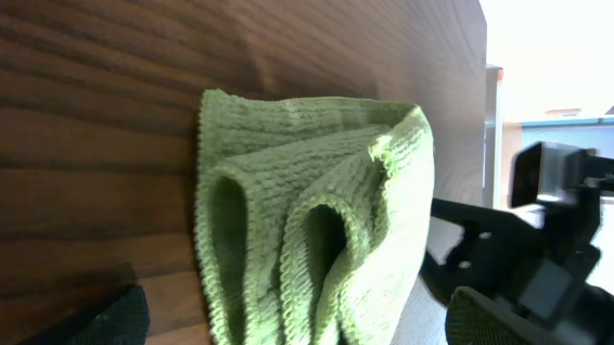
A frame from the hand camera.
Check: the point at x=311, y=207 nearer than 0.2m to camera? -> yes
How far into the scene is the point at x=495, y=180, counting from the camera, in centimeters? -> 106.9cm
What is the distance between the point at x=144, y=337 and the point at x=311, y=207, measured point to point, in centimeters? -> 5.8cm
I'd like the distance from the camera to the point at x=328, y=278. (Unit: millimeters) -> 116mm
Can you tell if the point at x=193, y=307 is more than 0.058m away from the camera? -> yes
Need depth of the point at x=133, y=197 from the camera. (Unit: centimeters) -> 9.6cm
